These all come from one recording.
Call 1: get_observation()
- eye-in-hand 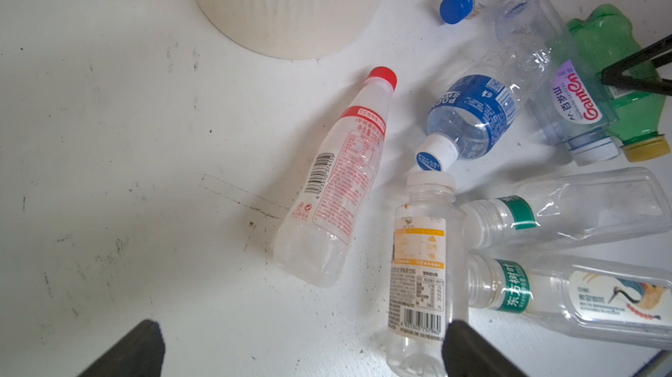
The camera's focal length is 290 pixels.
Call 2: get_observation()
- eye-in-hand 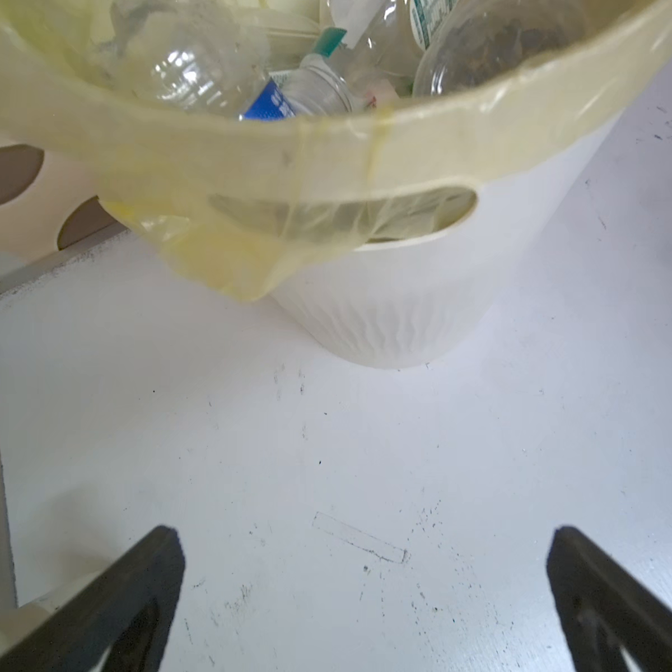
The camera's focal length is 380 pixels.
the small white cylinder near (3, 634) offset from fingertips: 22.9 centimetres to the left, 17.9 centimetres down and 7.5 centimetres forward.
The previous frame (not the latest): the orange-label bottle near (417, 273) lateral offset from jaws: 8.7 centimetres to the right.
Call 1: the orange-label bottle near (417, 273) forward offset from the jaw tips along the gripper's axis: 9.9 centimetres.
